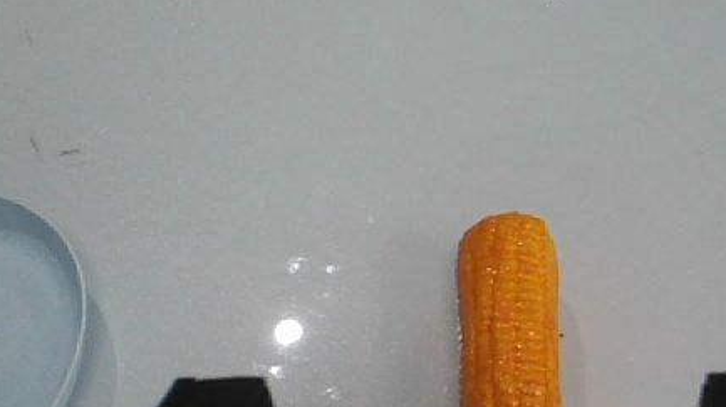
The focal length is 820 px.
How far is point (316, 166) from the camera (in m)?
0.433
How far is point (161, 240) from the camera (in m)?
0.405
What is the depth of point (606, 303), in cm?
37.9
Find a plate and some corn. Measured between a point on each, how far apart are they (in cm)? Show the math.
Plate: pixel (9, 275), depth ≈ 39.4 cm
Corn: pixel (508, 263), depth ≈ 34.0 cm
Gap in the image plane ≈ 23.4 cm
Depth gap = 39.4 - 34.0 = 5.4 cm
Distance = √(gap in the image plane² + depth gap²) = √(23.4² + 5.4²) = 24.0 cm
